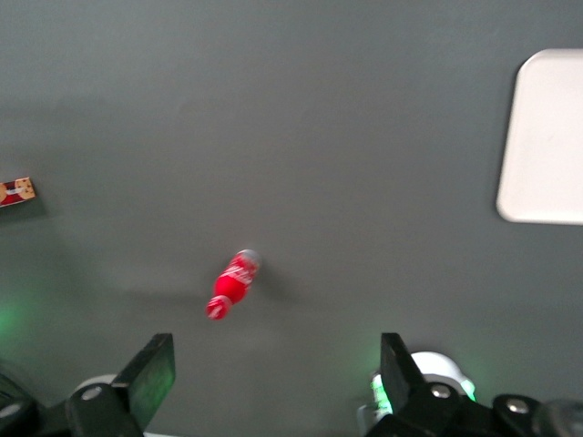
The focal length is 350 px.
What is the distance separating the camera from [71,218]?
2.098 ft

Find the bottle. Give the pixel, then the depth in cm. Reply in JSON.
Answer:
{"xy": [230, 283], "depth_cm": 51.3}

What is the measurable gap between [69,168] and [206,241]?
273 millimetres

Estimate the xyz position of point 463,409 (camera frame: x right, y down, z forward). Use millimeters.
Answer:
(44, 50, 91)

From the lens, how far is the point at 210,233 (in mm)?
623

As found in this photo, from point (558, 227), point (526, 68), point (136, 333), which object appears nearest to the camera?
point (526, 68)

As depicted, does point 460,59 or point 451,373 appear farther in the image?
point 451,373

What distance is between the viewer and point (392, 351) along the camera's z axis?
11.8cm

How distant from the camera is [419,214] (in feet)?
1.907

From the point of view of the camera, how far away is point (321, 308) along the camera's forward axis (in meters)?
0.641

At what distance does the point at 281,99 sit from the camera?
555 millimetres

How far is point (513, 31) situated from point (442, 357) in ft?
1.778

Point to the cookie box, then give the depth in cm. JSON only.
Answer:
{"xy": [15, 191], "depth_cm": 60.5}

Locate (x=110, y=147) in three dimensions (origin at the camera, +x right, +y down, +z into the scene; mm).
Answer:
(-317, -124, 598)

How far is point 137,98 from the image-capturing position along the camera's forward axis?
0.574 m

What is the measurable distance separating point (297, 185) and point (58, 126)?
422mm

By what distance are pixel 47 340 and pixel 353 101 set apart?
29.74 inches

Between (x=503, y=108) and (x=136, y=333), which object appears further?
(x=136, y=333)

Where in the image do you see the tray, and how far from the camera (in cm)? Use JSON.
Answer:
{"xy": [544, 137], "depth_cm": 53.3}

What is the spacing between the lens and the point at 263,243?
0.619 meters
